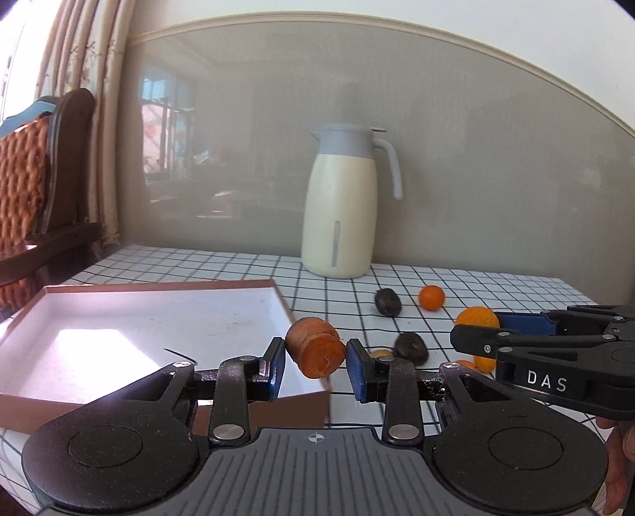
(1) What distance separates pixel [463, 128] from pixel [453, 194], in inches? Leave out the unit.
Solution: 6.2
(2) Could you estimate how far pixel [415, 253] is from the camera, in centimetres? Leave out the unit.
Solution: 65.0
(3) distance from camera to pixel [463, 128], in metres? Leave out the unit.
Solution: 0.569
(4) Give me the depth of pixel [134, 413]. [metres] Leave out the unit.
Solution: 0.057
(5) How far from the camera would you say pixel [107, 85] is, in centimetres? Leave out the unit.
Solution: 49.6
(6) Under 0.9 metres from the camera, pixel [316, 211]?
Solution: yes
